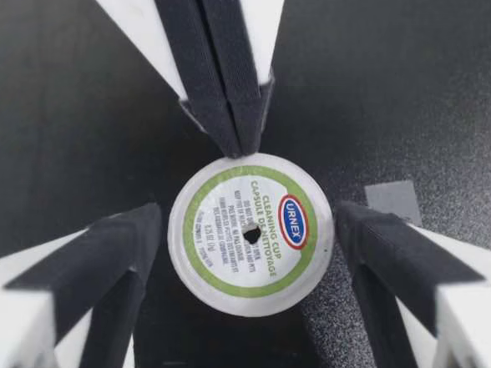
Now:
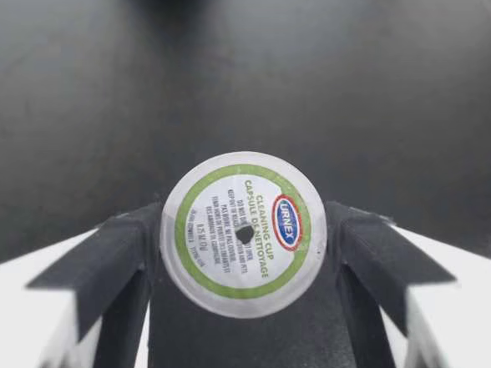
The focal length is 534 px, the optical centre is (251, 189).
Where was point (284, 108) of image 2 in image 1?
[341, 7]
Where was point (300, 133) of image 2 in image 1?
[374, 58]
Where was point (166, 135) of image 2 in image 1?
[135, 91]
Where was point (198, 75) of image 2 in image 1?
out of view
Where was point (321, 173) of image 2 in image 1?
[418, 136]
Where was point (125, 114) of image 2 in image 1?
[60, 57]
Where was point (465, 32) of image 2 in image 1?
out of view
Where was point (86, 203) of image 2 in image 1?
[11, 243]
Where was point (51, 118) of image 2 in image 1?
out of view
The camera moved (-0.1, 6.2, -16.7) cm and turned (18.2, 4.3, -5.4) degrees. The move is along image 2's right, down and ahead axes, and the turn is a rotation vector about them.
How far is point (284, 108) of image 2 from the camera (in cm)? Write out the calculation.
Match in image 1: (341, 7)
Lens distortion: small
With the camera's turn undone = (341, 7) rotated by (-18.2, -4.3, 5.4) degrees = (304, 191)
Disparity in y = 191 - 108 = 83 px
Pixels from centre = 191 - 189 = 2 px
Depth = (focal length · move down - pixels from centre · move ahead) / disparity = (534 · 6.2 - 2 · (-16.7)) / 83 = (3310.8 - (-33.4)) / 83 = 3344.2 / 83 = 40.3 cm
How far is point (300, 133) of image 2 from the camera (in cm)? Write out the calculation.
Match in image 1: (374, 58)
Lens distortion: small
With the camera's turn undone = (374, 58) rotated by (-18.2, -4.3, 5.4) degrees = (333, 240)
Disparity in y = 240 - 133 = 107 px
Pixels from centre = 240 - 189 = 51 px
Depth = (focal length · move down - pixels from centre · move ahead) / disparity = (534 · 6.2 - 51 · (-16.7)) / 107 = (3310.8 - (-851.7)) / 107 = 4162.5 / 107 = 38.9 cm
